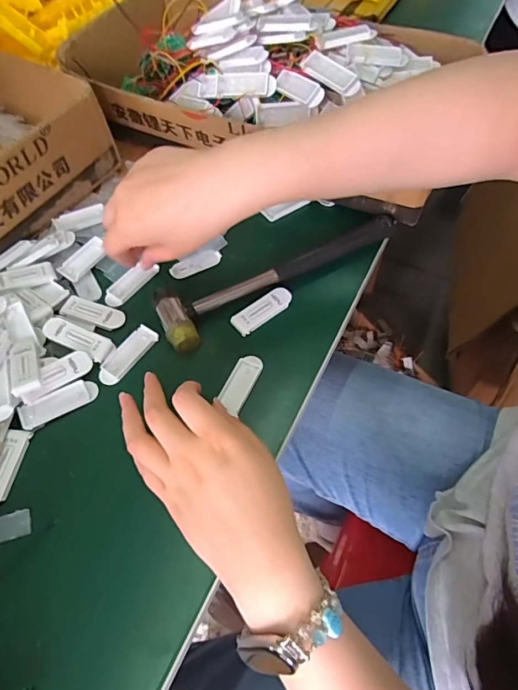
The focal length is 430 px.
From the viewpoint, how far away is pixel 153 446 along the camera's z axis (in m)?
0.277

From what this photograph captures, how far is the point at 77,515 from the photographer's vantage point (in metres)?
0.291

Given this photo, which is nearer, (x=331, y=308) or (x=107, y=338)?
(x=107, y=338)

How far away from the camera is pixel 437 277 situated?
1.395 meters

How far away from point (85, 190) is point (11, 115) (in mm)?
170

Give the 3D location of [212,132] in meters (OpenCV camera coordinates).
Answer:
(-0.046, -0.210, 0.420)

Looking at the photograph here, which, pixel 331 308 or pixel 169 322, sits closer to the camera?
pixel 169 322

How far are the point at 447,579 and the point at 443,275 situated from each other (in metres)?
1.183

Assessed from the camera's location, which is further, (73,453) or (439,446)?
(439,446)

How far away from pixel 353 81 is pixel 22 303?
0.347 meters

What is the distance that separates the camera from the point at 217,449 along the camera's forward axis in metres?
0.266

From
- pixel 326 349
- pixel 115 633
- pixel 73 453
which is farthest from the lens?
pixel 326 349

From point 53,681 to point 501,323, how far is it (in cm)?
78.1

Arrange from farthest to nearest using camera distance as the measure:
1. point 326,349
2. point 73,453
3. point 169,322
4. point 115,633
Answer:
point 326,349
point 169,322
point 73,453
point 115,633

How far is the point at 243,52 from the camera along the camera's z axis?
1.343 ft

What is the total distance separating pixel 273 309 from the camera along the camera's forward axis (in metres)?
0.373

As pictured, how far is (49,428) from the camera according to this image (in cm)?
32.6

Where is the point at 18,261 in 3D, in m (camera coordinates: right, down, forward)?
(-0.219, -0.076, 0.387)

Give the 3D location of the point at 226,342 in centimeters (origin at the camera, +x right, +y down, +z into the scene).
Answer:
(-2.9, -0.2, 38.3)

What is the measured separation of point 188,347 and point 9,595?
203mm

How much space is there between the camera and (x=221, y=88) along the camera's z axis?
40.8 centimetres

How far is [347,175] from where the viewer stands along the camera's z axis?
0.937ft

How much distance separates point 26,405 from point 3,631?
0.147m
